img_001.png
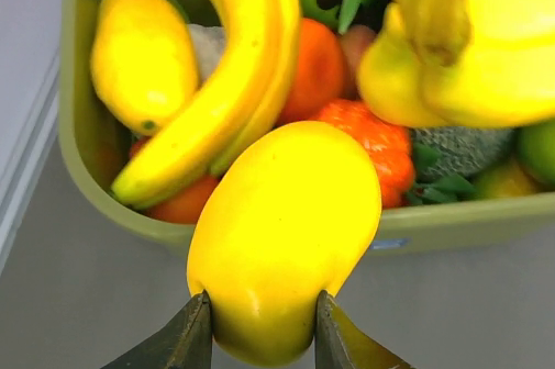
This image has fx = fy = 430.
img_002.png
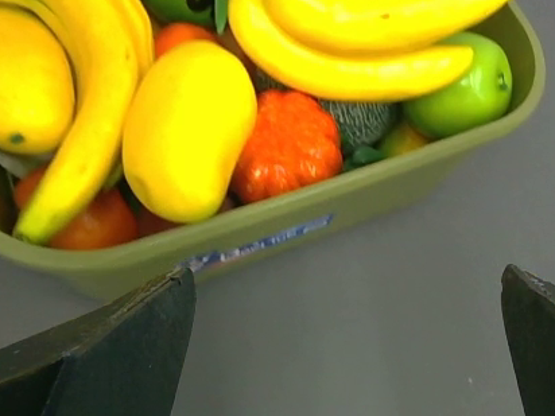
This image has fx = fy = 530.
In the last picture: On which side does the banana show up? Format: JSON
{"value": "right"}
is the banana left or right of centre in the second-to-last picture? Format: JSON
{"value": "left"}
